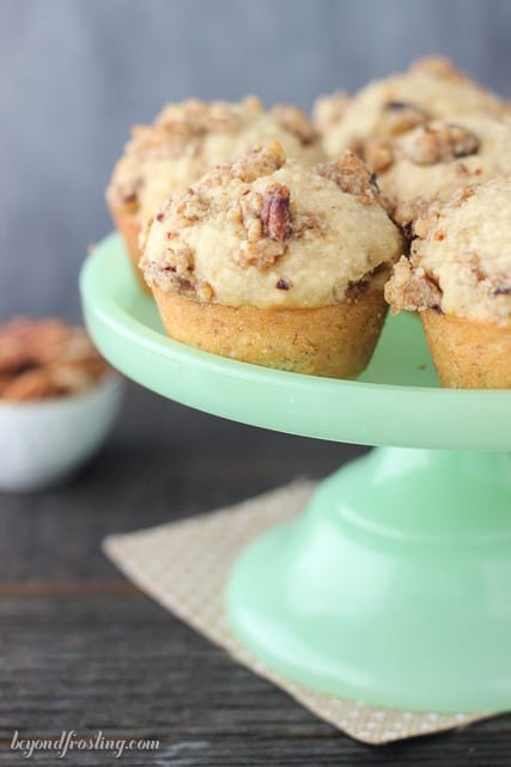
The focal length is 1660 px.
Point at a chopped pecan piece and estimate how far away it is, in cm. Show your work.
Pixel: (443, 145)
Opposite edges: (408, 152), (476, 138)
Size in the image = √((476 − 408)² + (152 − 138)²) = 69 px
Actual size ≈ 2.0 cm
Distance = focal length × actual size / size in the image = 1660 × 2.0 / 69 = 48.1 cm
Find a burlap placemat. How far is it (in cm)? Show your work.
Pixel: (201, 589)
Opposite edges: (154, 528), (413, 736)
Size in the image = √((413 − 154)² + (736 − 528)²) = 332 px
Actual size ≈ 11.1 cm
Distance = focal length × actual size / size in the image = 1660 × 11.1 / 332 = 55.5 cm
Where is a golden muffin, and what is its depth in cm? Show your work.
Pixel: (195, 152)
Opposite edges: (107, 195), (296, 107)
Size in the image = √((296 − 107)² + (195 − 107)²) = 208 px
Actual size ≈ 6.5 cm
Distance = focal length × actual size / size in the image = 1660 × 6.5 / 208 = 51.9 cm
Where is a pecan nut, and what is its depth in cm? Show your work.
Pixel: (277, 212)
Opposite edges: (277, 183), (277, 239)
Size in the image = 239 − 183 = 56 px
Actual size ≈ 1.5 cm
Distance = focal length × actual size / size in the image = 1660 × 1.5 / 56 = 44.5 cm
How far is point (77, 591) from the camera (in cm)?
55.1
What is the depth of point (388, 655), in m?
0.484
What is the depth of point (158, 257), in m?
0.448
